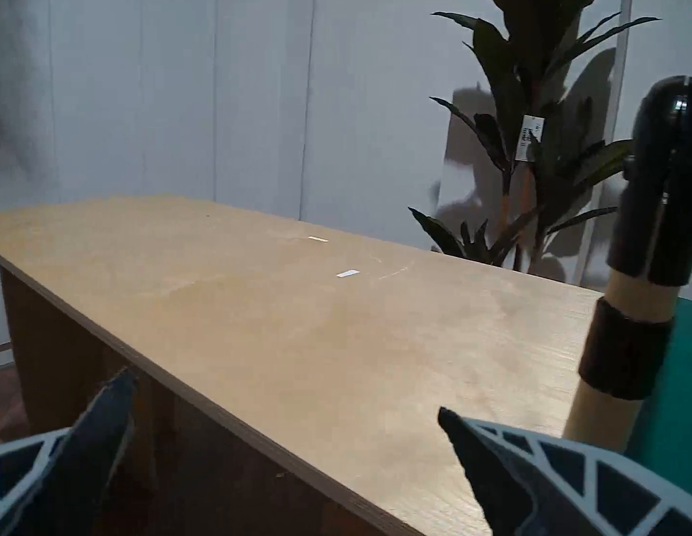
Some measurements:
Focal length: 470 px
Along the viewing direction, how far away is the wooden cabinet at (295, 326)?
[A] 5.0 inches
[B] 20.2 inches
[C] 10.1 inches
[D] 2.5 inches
B
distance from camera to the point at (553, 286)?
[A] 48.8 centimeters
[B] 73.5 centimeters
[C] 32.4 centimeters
B
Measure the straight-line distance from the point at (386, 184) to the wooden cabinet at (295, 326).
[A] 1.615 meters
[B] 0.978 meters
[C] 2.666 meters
A
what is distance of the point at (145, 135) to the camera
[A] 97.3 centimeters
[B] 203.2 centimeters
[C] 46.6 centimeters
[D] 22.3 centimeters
B
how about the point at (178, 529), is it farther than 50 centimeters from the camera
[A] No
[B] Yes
B
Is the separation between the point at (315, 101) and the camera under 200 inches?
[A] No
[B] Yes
B
